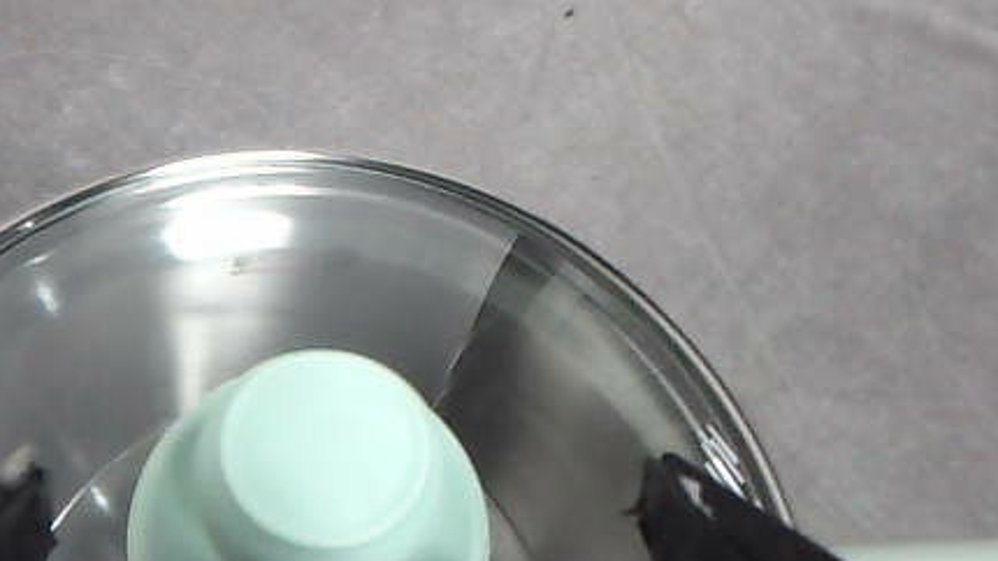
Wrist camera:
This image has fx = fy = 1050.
What is the current distance between the fingertips and the lid seen at (91, 321) (mm)? Leave out the unit.
Answer:
80
